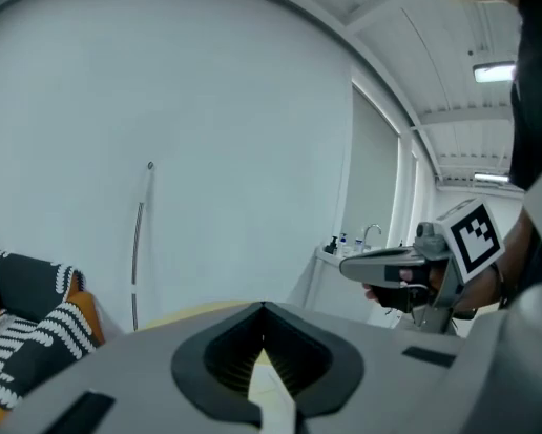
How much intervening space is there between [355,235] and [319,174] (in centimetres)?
74.1

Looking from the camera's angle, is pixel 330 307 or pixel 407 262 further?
pixel 330 307

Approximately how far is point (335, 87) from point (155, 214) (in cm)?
146.5

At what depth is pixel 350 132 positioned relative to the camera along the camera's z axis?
3.615ft

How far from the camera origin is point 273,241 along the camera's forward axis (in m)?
0.86

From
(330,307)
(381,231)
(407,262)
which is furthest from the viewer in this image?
(381,231)

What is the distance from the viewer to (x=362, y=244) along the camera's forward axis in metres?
1.13

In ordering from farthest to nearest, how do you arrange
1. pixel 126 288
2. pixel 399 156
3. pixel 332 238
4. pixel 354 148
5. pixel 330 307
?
pixel 399 156 > pixel 354 148 > pixel 332 238 > pixel 330 307 > pixel 126 288

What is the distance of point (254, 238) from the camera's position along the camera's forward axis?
80.7cm

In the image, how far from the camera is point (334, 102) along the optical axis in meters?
1.00

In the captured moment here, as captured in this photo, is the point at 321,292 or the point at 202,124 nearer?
the point at 202,124

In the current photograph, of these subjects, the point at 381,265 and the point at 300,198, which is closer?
the point at 381,265

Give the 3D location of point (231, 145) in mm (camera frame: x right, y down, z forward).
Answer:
(-183, -341, 705)

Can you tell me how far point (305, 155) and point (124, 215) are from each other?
97.3 centimetres

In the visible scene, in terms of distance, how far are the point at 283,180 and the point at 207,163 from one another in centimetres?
40.1

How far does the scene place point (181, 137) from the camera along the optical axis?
59.3 cm

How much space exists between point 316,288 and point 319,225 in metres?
0.43

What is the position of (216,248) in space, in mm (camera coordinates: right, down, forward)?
(-258, 149, 717)

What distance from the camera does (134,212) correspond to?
1.738 feet

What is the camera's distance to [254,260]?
0.82 m

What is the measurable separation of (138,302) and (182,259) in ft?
1.04

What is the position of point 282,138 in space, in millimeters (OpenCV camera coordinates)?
(63, -435, 828)

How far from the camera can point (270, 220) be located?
33.10 inches
